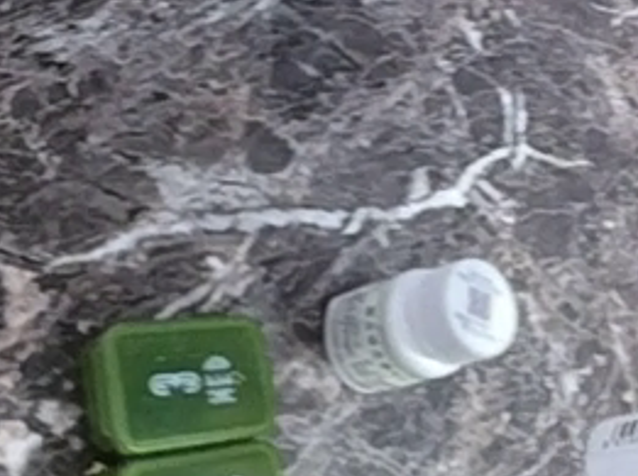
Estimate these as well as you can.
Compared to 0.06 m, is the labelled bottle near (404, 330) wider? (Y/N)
N
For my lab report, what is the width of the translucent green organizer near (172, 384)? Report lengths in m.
0.027 m
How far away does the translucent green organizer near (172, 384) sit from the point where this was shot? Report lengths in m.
0.176 m
